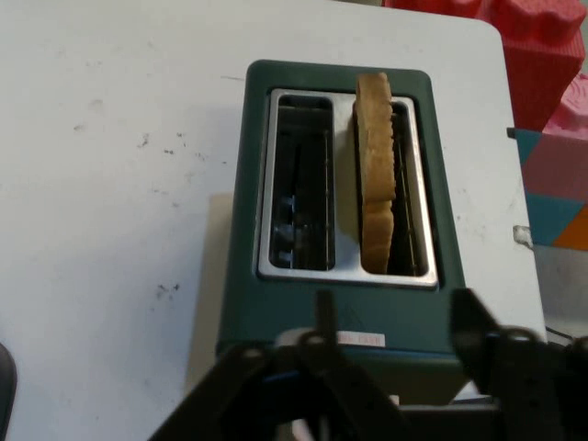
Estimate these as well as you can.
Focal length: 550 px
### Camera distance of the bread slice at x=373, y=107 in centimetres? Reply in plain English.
Its depth is about 28.4 cm.

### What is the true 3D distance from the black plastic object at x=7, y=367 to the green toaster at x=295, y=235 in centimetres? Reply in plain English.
About 22.4 cm, straight-line.

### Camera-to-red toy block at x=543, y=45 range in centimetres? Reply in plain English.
I'd estimate 85.2 cm.

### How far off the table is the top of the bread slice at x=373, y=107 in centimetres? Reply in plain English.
Its top is 21.0 cm up.

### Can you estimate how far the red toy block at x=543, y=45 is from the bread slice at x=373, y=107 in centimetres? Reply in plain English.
69.3 cm or so.

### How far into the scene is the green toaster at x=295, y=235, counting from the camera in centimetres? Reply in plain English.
The depth is 39.7 cm.

